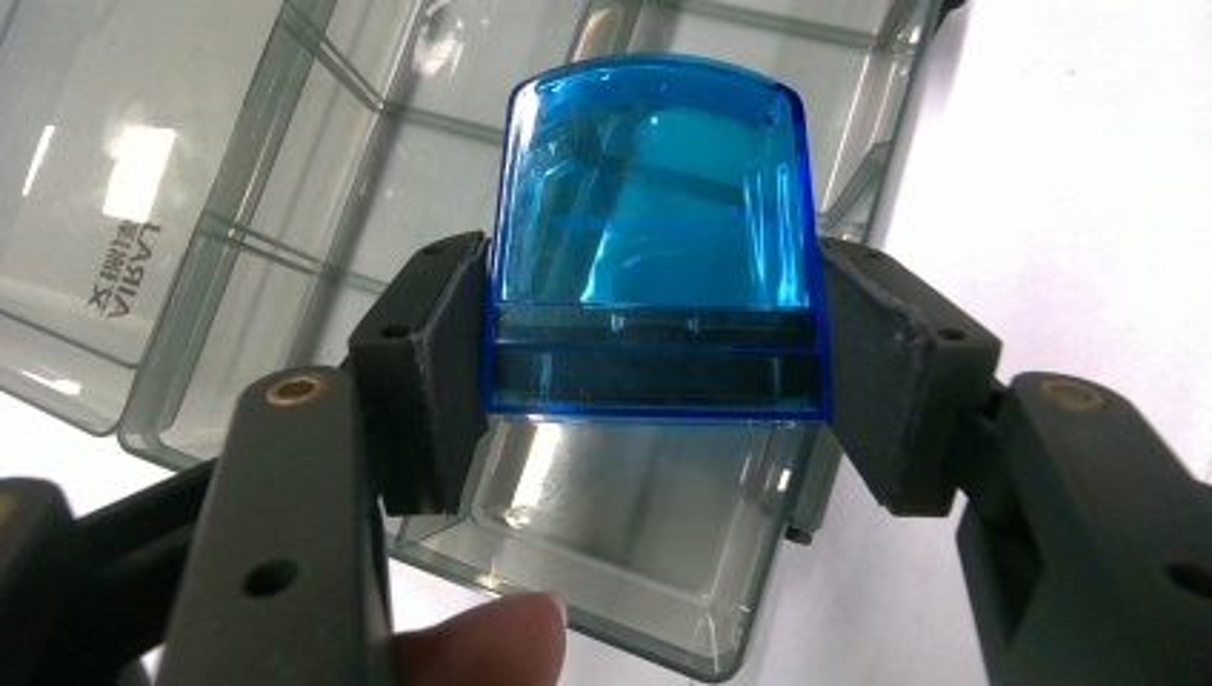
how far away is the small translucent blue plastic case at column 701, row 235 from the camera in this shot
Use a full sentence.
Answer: The camera is separated from the small translucent blue plastic case at column 701, row 235 by 4.0 inches.
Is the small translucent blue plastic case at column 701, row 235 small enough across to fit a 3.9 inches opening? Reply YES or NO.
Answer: YES
